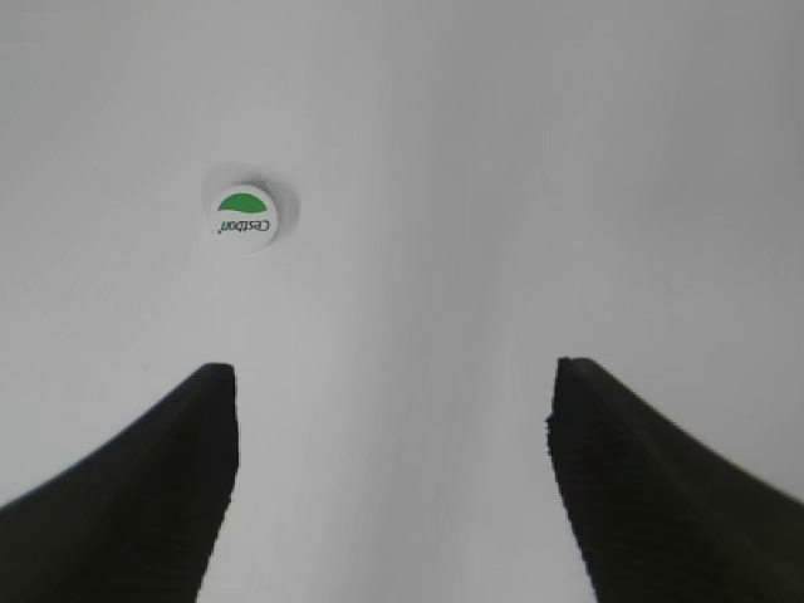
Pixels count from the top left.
Measured across, the cap comes to 30 mm.
From the viewpoint of this photo, the cap is 280 mm away.
